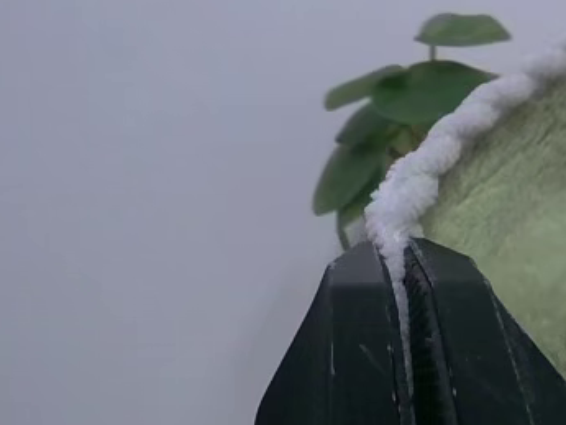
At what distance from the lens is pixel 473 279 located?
0.079m

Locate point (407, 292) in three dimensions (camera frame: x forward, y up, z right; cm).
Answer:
(8.7, -1.1, 1.7)

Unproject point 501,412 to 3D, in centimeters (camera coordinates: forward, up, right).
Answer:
(6.3, -2.0, 2.2)

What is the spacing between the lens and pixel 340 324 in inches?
2.96

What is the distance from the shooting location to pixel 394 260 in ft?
0.329

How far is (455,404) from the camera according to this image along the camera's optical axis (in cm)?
6.4

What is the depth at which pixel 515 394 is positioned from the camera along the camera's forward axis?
0.065m

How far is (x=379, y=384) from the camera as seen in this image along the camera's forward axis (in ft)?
0.224

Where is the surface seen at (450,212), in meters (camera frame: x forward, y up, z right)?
(0.087, 0.000, 0.023)

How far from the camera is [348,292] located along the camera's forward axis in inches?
3.15

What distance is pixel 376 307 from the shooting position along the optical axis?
0.078 metres

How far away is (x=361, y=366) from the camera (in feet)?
0.229
